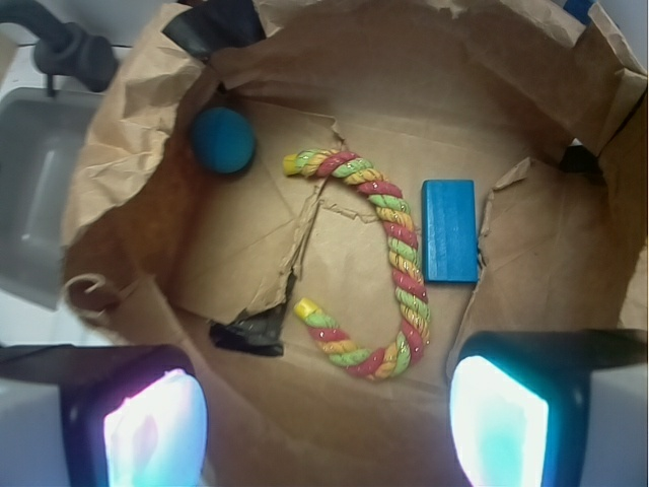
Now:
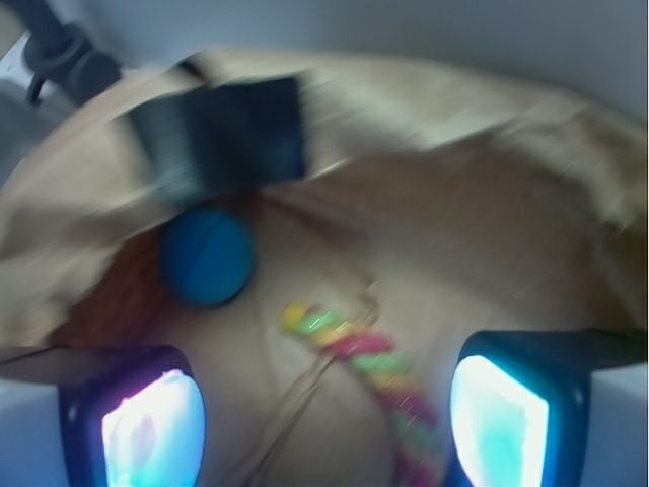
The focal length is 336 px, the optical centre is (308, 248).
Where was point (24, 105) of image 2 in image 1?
[44, 99]
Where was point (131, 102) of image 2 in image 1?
[170, 20]
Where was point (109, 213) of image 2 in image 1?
[175, 74]
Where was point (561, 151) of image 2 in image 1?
out of view
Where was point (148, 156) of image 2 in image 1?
[186, 41]
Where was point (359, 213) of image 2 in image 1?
[315, 84]
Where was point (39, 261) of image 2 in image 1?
[147, 110]
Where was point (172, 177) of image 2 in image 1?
[200, 47]
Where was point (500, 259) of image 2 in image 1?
[415, 80]
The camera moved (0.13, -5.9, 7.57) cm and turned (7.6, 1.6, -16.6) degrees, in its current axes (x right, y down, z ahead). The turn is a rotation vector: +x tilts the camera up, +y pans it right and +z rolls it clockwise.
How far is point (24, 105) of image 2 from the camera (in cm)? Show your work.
Same point in image 1: (44, 99)
Lens distortion: too large to triangulate
Depth by eye ≈ 23.3 cm
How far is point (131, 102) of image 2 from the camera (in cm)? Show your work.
Same point in image 1: (170, 20)
Lens distortion: too large to triangulate
Depth by eye ≈ 6.3 cm
